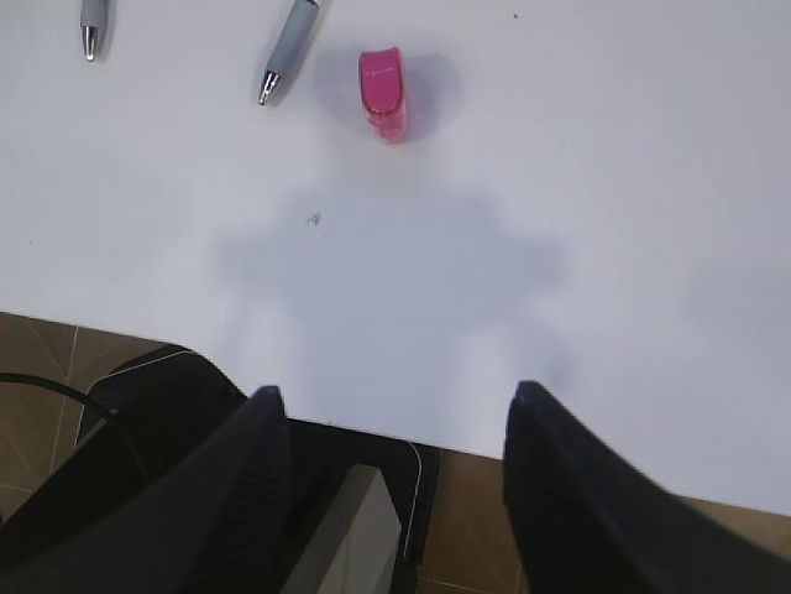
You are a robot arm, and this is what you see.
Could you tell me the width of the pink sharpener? approximately 18 millimetres
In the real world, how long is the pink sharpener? approximately 40 millimetres
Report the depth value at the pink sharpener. approximately 263 millimetres
